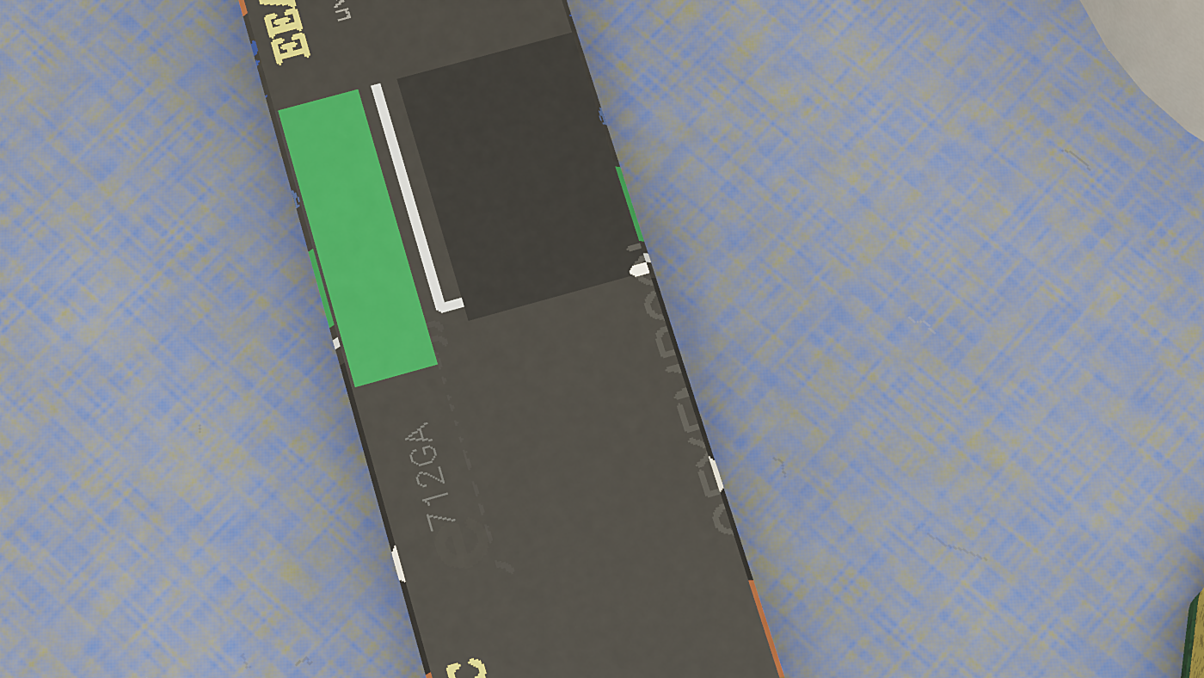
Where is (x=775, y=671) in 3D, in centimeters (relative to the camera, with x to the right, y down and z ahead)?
(2.4, 4.6, 36.9)

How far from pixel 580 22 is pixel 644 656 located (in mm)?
123

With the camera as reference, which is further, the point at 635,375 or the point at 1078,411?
the point at 1078,411

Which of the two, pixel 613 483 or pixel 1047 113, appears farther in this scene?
pixel 1047 113

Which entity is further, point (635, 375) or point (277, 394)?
point (277, 394)

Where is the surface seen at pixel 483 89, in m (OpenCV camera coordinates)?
(-0.018, -0.037, 0.399)

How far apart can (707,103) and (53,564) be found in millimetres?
130

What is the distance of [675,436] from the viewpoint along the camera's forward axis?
0.381 metres

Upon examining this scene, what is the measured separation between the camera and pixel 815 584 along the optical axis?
0.412m

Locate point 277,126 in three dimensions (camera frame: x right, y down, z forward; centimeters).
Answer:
(-4.9, -3.2, 39.7)

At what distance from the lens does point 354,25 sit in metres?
0.402

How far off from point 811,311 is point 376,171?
3.07 inches

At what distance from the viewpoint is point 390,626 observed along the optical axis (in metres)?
0.410

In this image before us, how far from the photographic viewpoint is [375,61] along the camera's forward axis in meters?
0.400

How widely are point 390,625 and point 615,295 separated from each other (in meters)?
0.065

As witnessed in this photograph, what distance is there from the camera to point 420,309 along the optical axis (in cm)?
38.7

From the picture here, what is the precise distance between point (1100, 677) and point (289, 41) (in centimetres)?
15.8

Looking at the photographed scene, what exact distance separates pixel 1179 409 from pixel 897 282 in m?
0.049

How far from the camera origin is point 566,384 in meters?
0.383

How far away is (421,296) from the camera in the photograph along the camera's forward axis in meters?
0.388

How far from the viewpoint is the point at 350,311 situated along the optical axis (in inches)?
15.23
